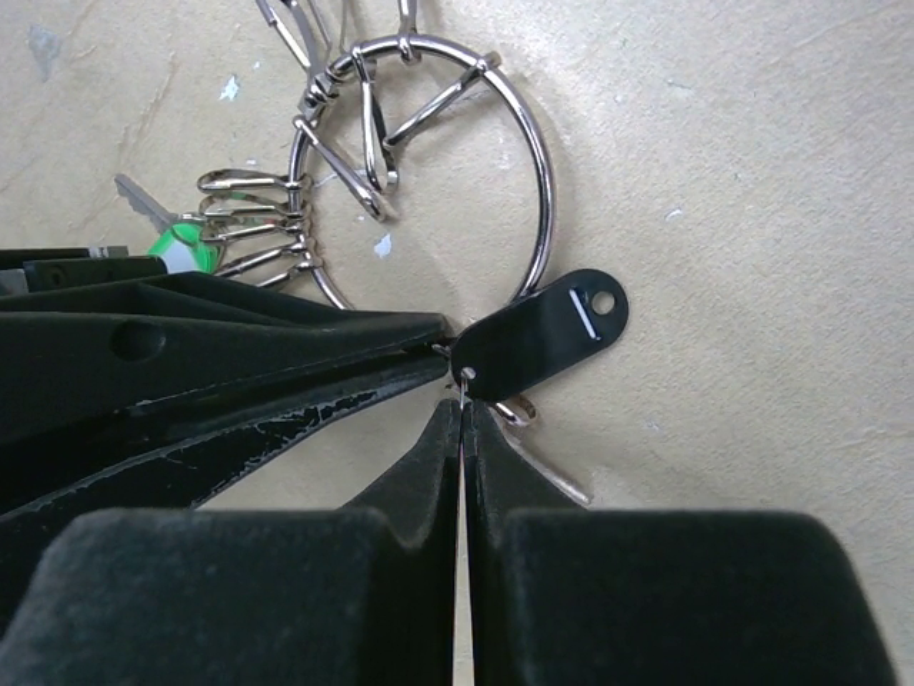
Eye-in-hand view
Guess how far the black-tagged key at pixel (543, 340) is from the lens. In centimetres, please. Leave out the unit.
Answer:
14.5
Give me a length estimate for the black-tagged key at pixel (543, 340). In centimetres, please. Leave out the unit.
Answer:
4.9
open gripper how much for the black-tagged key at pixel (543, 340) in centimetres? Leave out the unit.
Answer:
2.2
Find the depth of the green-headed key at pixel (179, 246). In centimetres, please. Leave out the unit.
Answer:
19.3
